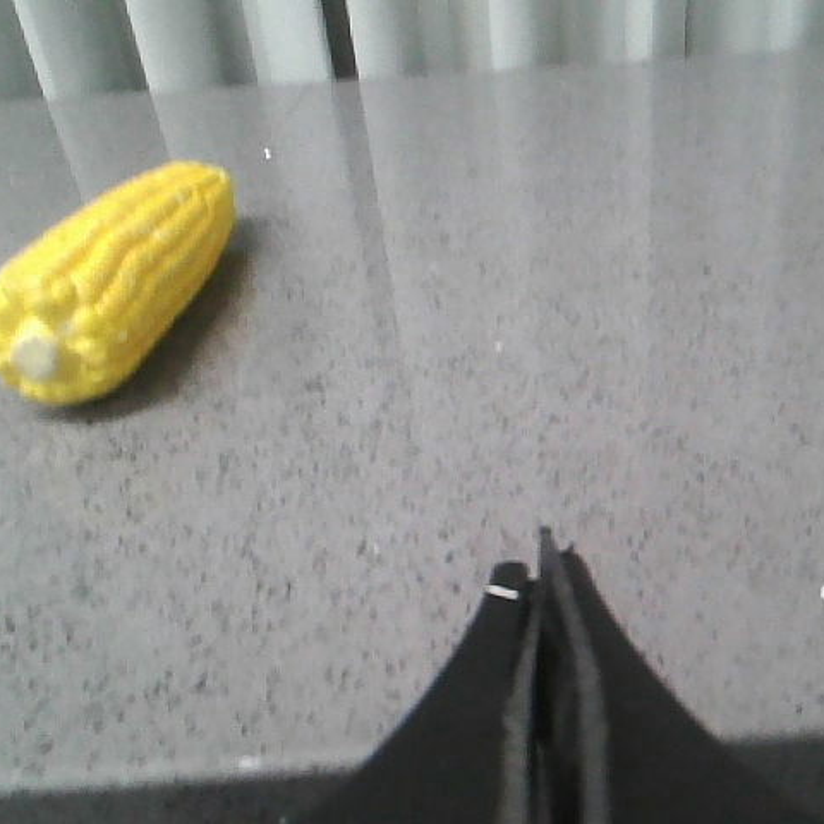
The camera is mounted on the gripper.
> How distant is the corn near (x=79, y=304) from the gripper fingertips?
8.4 inches
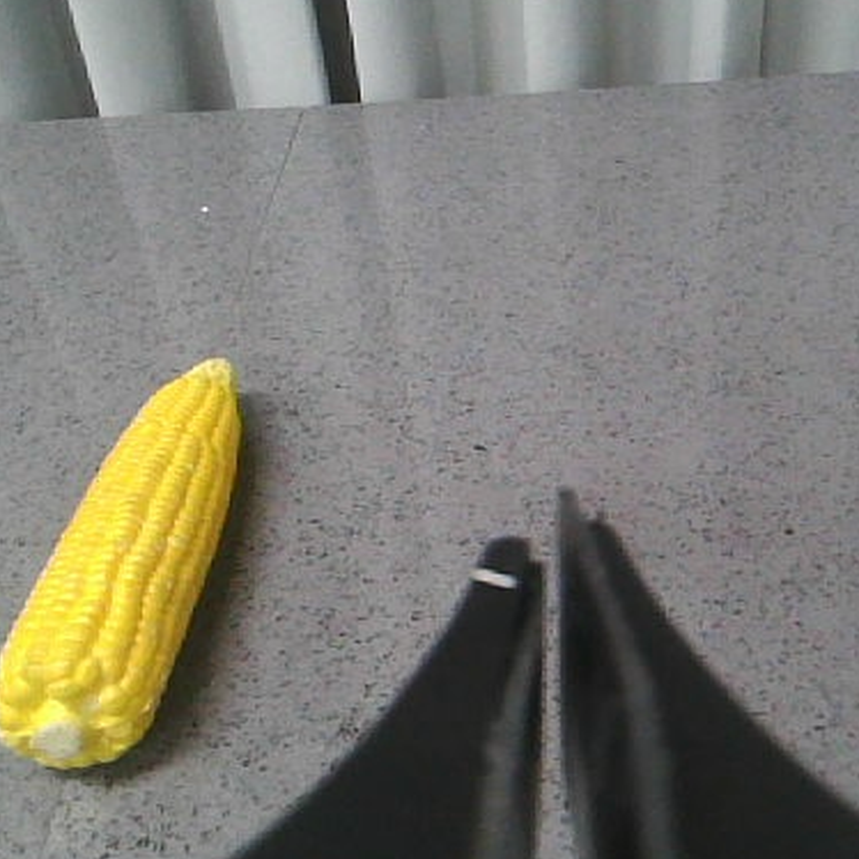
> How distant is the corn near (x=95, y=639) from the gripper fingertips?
10.1 inches
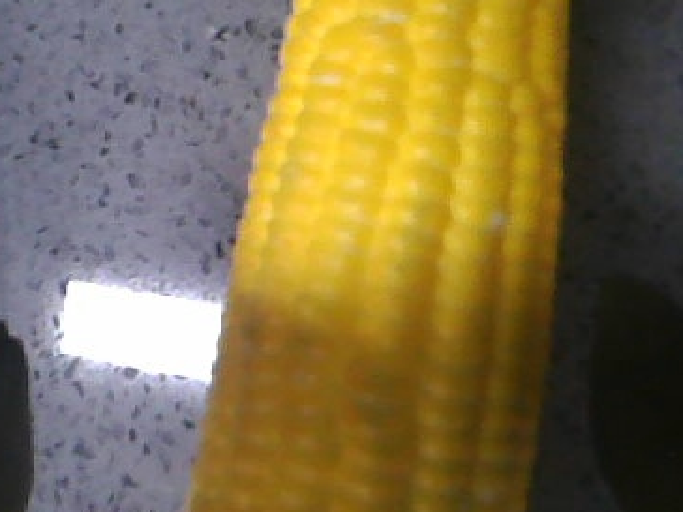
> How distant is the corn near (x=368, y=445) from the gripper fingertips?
0.4 inches
